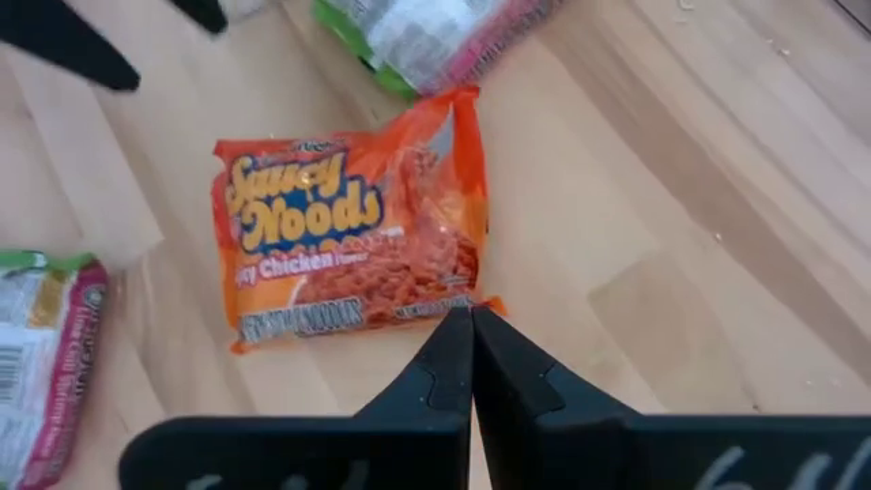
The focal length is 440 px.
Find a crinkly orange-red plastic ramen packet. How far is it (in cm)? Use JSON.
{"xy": [349, 208], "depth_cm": 20.3}
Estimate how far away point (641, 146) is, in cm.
23.2
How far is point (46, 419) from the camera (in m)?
0.237
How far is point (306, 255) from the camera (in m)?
0.206
